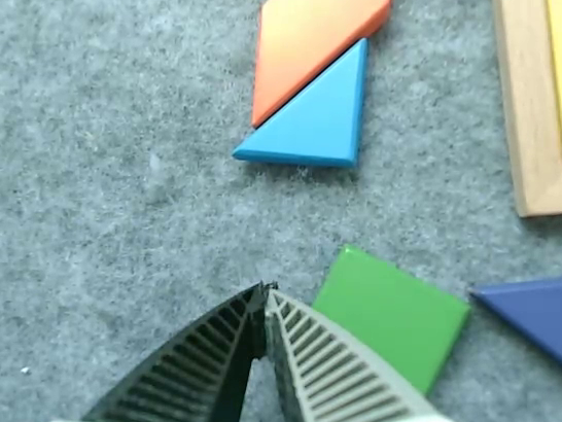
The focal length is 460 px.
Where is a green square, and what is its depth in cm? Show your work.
Position in the image: (393, 316)
Edge pixels: (322, 285), (450, 351)
Size in pixels = sqrt((450 - 322)**2 + (351 - 285)**2) = 144 px
Physical size ~ 3.5 cm
Depth = focal length * physical size / size in pixels = 460 * 3.5 / 144 = 11.2 cm
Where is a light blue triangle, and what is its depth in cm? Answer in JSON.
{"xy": [316, 122], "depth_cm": 12.5}
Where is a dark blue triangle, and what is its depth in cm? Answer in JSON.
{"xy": [558, 316], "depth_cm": 11.2}
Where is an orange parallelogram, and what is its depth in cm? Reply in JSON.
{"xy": [316, 34], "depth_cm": 12.6}
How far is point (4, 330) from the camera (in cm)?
14.8
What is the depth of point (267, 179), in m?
0.136
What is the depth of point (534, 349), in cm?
12.0
